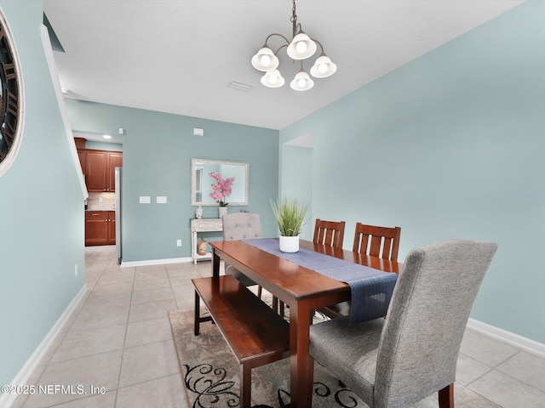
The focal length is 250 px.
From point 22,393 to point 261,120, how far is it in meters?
4.60

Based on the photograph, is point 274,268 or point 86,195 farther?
point 86,195

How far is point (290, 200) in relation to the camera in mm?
5691

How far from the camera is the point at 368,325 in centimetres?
130

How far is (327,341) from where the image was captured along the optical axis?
3.81 feet

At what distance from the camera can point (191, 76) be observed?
320 centimetres

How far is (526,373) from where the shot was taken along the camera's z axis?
65.7 inches

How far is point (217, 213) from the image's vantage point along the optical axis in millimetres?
5039

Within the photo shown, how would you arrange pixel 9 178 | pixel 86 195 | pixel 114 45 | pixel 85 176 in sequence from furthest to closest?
pixel 85 176
pixel 86 195
pixel 114 45
pixel 9 178

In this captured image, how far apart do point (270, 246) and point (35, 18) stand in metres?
2.37

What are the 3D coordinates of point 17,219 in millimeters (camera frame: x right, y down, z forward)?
(-1484, 92, 1473)

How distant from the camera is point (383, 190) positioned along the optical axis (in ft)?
10.2

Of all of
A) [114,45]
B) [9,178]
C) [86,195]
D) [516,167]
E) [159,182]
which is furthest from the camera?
[159,182]

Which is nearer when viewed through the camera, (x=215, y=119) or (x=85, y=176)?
(x=215, y=119)

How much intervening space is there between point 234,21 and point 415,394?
278cm

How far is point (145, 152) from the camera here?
4.40 metres

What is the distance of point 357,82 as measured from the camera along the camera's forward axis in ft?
10.9

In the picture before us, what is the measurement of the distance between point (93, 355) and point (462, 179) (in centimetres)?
335

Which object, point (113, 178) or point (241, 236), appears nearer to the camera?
point (241, 236)

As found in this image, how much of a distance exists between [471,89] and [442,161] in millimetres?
669

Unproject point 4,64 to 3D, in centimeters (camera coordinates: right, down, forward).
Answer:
(-140, -73, 132)

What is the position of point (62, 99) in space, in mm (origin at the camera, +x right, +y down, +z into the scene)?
(-1914, -951, 2309)

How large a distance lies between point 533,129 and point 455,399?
2001mm
